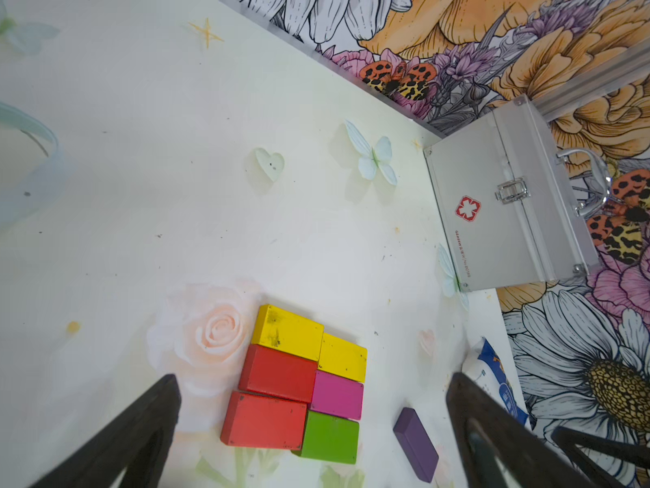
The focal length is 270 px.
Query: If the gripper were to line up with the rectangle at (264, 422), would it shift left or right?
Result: left
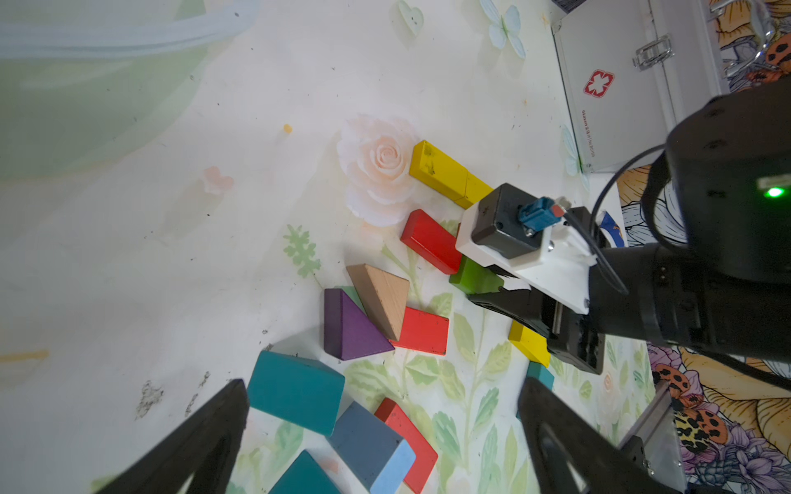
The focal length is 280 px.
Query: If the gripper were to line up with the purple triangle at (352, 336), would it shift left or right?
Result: left
